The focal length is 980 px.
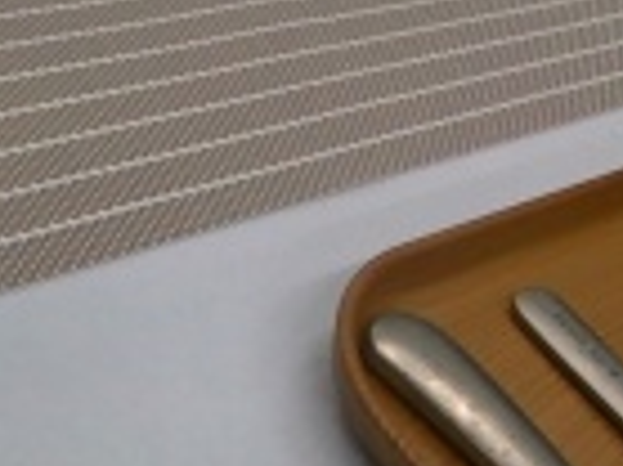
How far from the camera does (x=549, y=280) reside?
0.227 metres

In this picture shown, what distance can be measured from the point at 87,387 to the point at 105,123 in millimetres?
79

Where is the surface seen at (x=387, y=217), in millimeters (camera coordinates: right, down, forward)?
(17, -3, 234)

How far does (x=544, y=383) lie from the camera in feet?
0.664

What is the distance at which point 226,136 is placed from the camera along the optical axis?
240 millimetres

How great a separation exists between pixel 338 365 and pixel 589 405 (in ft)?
0.186

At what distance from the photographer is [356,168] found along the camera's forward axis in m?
0.245

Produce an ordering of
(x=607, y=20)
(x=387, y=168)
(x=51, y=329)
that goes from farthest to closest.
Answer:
(x=607, y=20) > (x=387, y=168) > (x=51, y=329)

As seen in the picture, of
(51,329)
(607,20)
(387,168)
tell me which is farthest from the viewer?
(607,20)

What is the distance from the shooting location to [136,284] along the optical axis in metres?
0.196

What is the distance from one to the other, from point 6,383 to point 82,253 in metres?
0.037

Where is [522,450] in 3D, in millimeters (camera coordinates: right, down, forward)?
(37, 39, 178)

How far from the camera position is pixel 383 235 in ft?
0.751

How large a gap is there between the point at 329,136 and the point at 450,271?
0.180ft

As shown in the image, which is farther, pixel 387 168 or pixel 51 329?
pixel 387 168

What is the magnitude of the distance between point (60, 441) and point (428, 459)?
0.063 metres

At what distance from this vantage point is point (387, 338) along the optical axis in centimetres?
18.9

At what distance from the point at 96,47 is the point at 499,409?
14.0 cm

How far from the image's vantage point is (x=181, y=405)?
17.7 centimetres

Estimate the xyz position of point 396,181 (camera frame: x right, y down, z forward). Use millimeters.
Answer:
(20, -12, 246)

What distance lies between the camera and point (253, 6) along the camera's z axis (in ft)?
0.944
